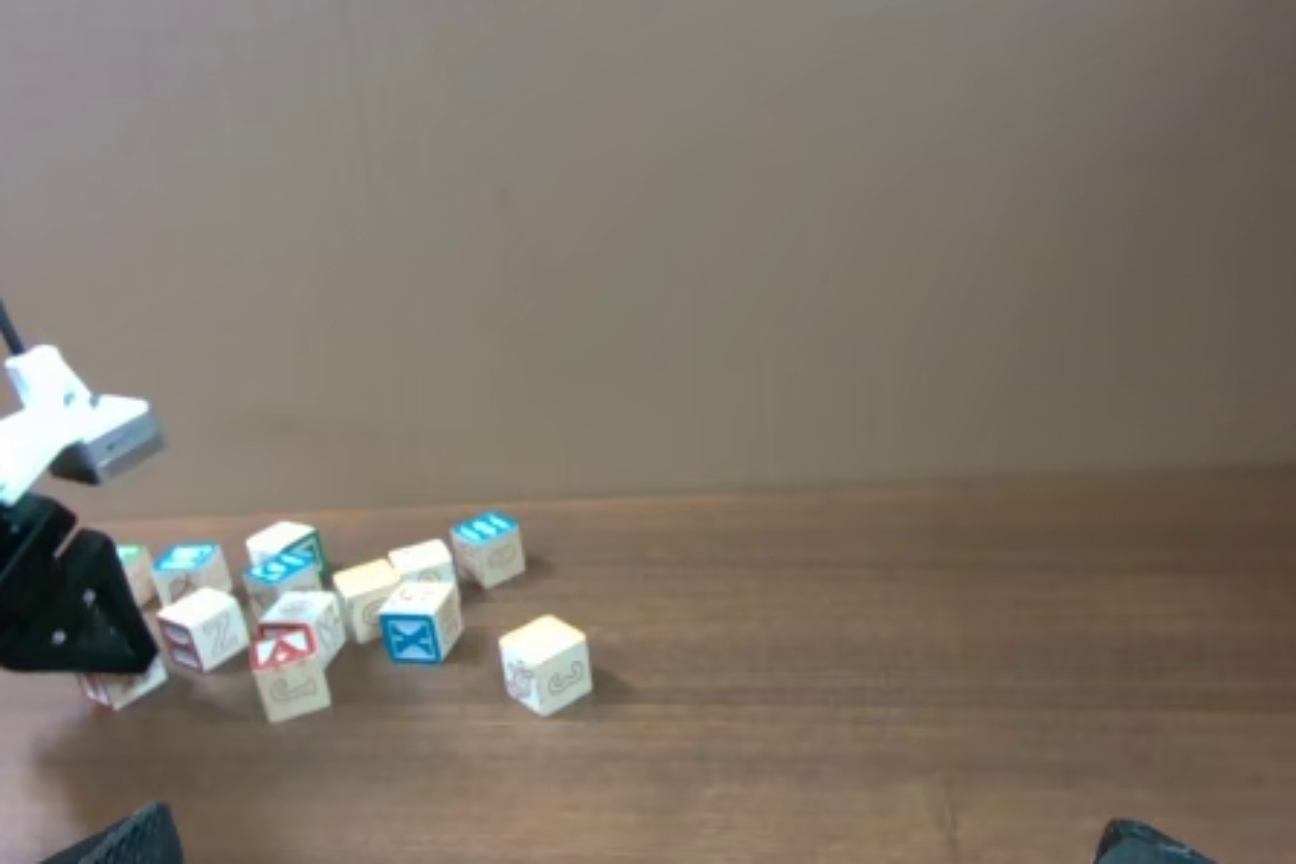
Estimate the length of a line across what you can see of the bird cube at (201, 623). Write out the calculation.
Physical size ≈ 3.8 cm
Edges: (187, 595), (221, 662)
Apparent size = √((221 - 187)² + (662 - 595)²) = 75 px
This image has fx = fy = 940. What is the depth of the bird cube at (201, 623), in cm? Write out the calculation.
Depth = focal length × physical size / apparent size = 940 × 3.8 / 75 = 47.6 cm
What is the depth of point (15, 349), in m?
0.509
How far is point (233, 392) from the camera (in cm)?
63.6
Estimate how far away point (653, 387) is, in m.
0.606
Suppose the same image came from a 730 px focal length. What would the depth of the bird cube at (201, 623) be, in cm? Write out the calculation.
Depth = focal length × physical size / apparent size = 730 × 3.8 / 75 = 37.0 cm
